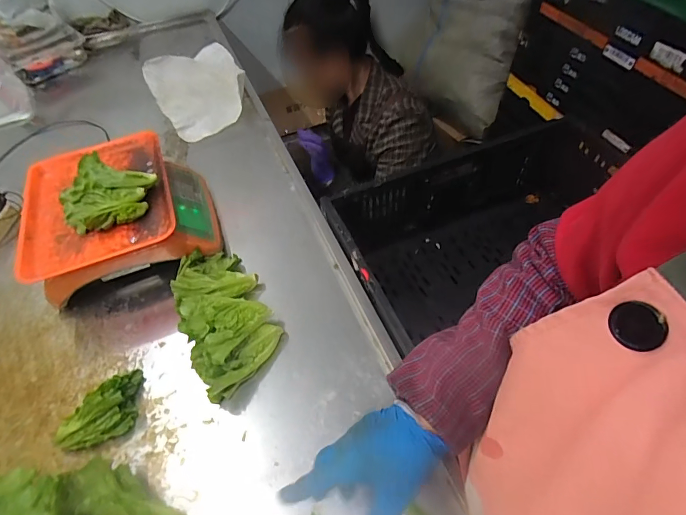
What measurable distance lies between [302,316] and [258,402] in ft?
0.504

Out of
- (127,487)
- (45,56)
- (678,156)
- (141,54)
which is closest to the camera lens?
(678,156)

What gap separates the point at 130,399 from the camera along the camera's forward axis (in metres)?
0.573

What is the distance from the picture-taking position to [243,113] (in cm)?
99.2

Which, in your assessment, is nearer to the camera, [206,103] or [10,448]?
[10,448]

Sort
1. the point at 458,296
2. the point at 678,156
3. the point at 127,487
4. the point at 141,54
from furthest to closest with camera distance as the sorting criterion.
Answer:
the point at 141,54, the point at 458,296, the point at 127,487, the point at 678,156

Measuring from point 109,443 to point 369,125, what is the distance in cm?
87.4

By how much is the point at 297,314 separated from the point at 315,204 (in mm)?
215

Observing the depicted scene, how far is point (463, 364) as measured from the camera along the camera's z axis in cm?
35.9

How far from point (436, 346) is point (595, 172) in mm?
834

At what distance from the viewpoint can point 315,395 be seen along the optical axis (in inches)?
22.56

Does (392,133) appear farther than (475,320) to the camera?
Yes

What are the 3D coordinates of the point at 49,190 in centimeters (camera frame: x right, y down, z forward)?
(-52.0, -11.8, 71.1)

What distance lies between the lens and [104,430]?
0.541 meters

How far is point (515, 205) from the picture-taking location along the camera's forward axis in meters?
1.001

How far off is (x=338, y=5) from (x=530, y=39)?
1.681 ft

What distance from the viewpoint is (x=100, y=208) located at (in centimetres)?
61.7

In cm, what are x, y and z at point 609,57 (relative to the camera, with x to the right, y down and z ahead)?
(58.5, -43.7, 87.1)

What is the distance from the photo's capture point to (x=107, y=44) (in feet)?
4.282

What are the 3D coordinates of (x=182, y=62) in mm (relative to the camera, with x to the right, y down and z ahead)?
(-461, -560, 1154)

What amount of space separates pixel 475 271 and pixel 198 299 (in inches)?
23.83

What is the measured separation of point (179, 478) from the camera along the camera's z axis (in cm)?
51.9
